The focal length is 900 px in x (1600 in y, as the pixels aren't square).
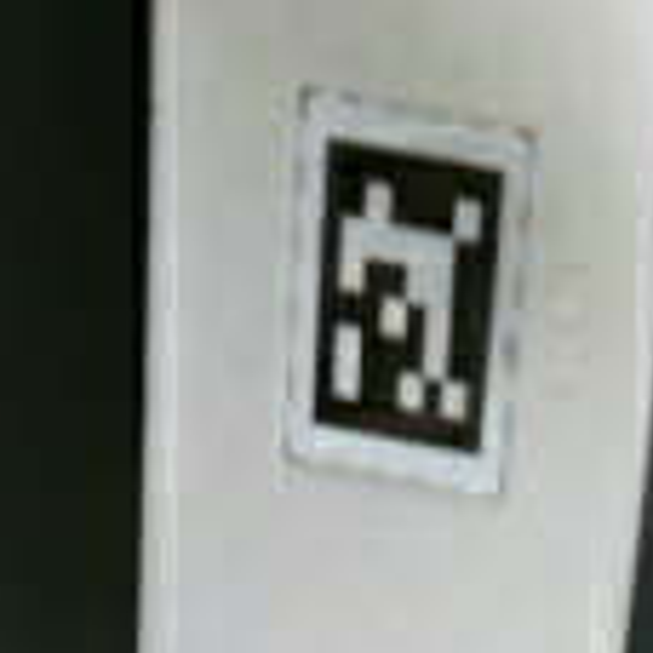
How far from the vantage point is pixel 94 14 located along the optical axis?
0.420 ft

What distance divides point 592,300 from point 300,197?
0.110 ft

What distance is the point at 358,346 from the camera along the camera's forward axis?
10.3cm

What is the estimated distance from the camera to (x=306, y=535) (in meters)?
0.108

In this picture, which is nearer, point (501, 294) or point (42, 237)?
point (501, 294)

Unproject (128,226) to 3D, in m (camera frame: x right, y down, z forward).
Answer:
(-0.029, -0.008, 0.134)

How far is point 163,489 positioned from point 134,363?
0.109ft

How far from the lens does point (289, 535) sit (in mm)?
108

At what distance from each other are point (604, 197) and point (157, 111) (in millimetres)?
49

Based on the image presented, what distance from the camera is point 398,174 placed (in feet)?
0.326

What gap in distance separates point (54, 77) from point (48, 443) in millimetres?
32

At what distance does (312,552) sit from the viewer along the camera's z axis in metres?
0.108

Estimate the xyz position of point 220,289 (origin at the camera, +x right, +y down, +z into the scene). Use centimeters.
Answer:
(-1.2, -0.2, 10.3)

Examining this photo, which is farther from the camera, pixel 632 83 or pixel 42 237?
pixel 42 237

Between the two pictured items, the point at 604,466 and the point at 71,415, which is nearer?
the point at 604,466

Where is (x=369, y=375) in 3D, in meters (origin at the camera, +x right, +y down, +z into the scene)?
(0.005, 0.003, 0.104)

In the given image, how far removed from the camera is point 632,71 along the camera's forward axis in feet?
0.312

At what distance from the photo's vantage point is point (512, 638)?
10.9 centimetres

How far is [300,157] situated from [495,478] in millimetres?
31

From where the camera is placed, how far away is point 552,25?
3.74 inches

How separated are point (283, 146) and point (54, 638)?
0.241 feet
